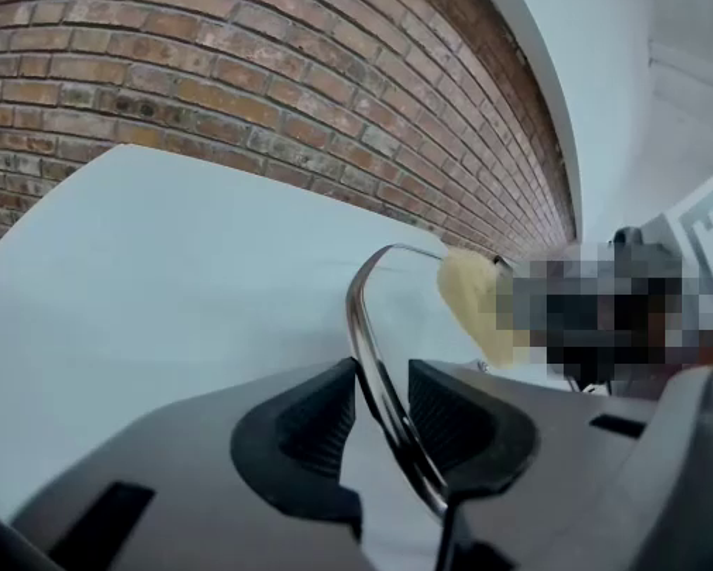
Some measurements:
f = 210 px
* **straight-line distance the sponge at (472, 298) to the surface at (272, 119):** 511 millimetres
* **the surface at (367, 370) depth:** 104 millimetres
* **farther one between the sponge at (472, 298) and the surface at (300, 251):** the surface at (300, 251)
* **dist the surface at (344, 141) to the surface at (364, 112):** 89 millimetres
